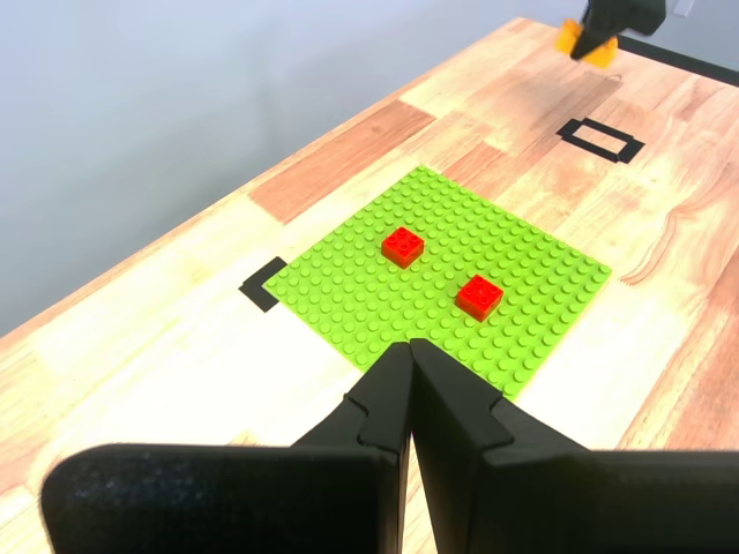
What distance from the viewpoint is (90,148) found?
2.977ft

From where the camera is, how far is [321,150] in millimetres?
603

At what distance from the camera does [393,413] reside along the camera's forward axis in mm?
68

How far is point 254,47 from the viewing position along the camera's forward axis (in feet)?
3.467

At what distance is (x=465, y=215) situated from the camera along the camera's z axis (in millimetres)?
519

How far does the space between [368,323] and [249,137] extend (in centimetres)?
91.2

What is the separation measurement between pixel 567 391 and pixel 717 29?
2.608 metres

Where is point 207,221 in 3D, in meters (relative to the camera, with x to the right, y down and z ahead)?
(-0.186, -0.064, 0.529)

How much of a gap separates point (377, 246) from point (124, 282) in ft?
0.888

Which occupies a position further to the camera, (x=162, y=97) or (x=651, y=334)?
(x=162, y=97)

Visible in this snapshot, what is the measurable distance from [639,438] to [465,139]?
1.346 feet

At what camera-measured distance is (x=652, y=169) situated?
558 mm

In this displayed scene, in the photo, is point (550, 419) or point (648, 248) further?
point (648, 248)

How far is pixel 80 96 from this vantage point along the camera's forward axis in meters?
0.844

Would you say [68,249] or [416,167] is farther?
[68,249]

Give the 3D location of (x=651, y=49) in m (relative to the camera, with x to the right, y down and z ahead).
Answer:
(1.496, -1.190, 2.354)

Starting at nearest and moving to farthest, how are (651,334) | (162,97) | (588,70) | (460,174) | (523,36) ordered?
1. (651,334)
2. (460,174)
3. (588,70)
4. (523,36)
5. (162,97)

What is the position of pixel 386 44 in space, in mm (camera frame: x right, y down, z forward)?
(60, -698, 1360)

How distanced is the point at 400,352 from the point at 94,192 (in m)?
1.063

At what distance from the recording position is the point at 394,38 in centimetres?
137.6

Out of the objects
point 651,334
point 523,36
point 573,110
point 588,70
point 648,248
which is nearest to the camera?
point 651,334

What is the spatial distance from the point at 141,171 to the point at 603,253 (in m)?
0.952

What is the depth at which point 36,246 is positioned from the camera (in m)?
0.932
